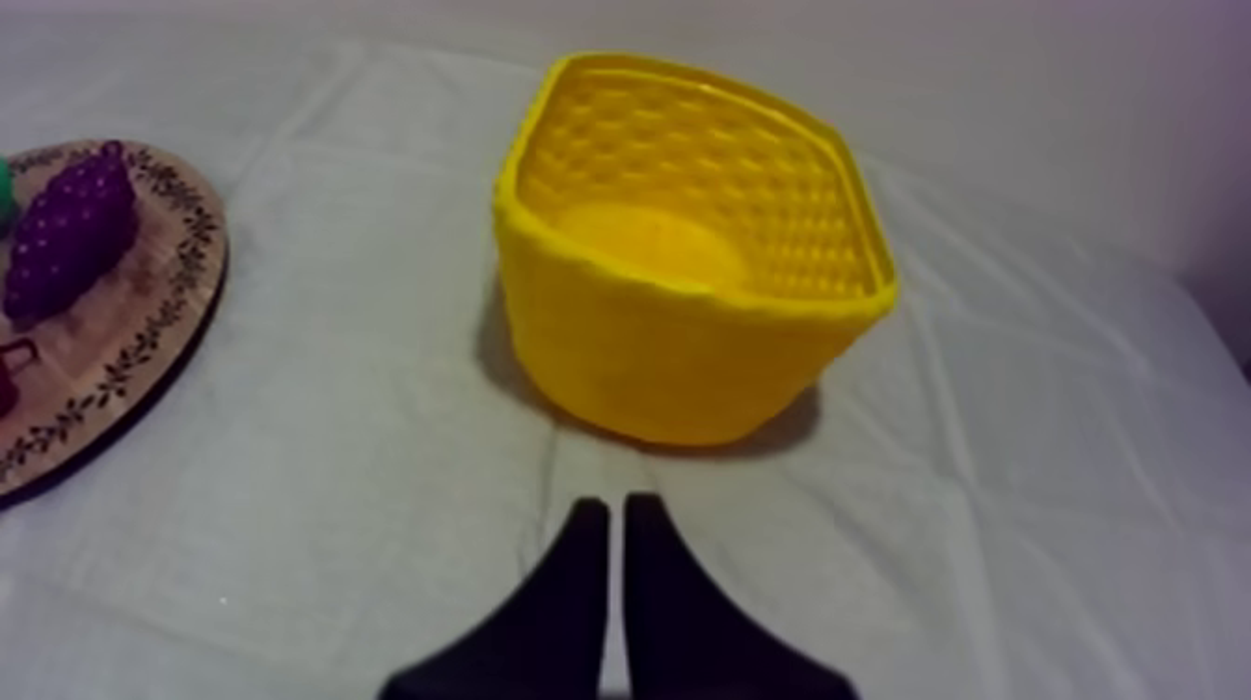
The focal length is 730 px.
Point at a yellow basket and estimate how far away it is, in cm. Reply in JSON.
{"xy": [680, 246], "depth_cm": 46.0}
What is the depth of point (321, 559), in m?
0.26
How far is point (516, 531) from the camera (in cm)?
29.7
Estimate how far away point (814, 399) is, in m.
0.40
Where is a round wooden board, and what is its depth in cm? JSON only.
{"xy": [123, 334], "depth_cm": 29.6}
